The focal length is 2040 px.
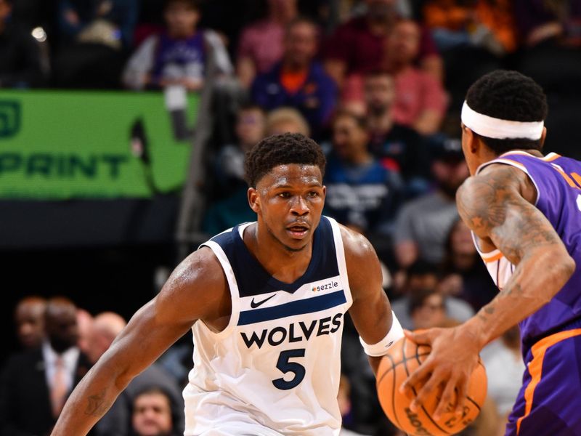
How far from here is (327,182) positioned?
1700cm

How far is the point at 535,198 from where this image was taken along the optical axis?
735 cm

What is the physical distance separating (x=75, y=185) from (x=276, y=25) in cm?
363

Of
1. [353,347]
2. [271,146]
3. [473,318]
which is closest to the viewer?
[473,318]

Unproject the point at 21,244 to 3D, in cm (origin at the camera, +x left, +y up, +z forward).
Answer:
(211, -21, 1598)

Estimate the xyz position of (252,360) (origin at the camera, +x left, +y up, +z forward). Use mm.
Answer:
(153, -569, 8164)

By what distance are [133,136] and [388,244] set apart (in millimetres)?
2253

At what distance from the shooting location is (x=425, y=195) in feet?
56.0

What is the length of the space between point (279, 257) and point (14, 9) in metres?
10.1

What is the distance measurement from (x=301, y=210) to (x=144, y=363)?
33.6 inches

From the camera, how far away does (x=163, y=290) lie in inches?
310

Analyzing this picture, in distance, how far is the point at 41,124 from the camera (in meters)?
15.9

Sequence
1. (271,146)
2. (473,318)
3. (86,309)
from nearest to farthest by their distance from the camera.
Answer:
(473,318) → (271,146) → (86,309)

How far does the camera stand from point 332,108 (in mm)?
17969

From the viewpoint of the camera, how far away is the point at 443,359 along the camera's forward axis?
19.8ft

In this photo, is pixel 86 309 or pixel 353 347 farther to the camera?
pixel 86 309

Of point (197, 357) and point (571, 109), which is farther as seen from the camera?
point (571, 109)

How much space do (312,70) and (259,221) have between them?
9813 mm

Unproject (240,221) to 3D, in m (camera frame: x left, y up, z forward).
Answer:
(0.41, -0.03, 16.62)

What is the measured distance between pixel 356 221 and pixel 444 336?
34.6ft

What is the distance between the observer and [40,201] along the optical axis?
1594cm

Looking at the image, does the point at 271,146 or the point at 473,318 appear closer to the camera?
the point at 473,318

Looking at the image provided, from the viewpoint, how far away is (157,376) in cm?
1430
